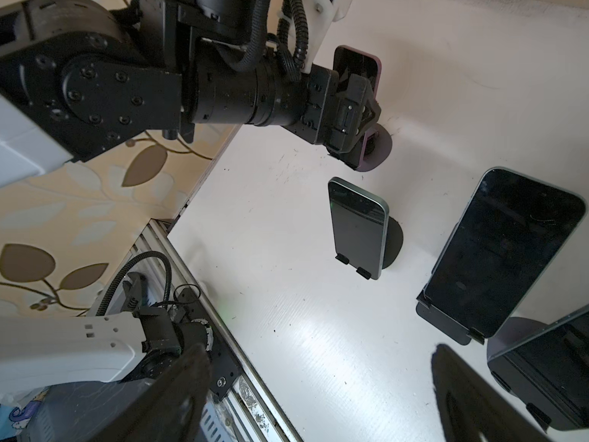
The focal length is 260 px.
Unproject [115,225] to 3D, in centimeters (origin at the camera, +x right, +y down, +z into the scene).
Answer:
(-39.5, 0.8, 61.9)

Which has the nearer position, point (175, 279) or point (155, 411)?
point (155, 411)

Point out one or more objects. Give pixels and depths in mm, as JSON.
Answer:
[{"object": "green-edged black phone", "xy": [357, 228], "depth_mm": 289}]

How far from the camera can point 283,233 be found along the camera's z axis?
474mm

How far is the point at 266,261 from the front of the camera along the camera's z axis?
0.48m

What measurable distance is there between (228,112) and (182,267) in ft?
1.48

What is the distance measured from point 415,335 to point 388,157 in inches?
9.94

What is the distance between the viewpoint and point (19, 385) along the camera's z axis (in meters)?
0.28

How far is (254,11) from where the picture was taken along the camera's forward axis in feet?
0.56

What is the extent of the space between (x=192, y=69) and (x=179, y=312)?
459 millimetres

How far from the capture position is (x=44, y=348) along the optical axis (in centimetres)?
28.4

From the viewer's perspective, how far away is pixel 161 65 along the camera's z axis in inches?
6.51

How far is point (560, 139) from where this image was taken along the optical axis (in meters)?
0.30

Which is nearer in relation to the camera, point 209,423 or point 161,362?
point 161,362

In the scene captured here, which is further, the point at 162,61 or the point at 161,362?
the point at 161,362

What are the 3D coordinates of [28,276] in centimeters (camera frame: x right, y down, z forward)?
(-51.9, 10.1, 57.0)

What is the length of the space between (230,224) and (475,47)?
0.52 meters

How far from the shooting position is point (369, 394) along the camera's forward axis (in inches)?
13.79
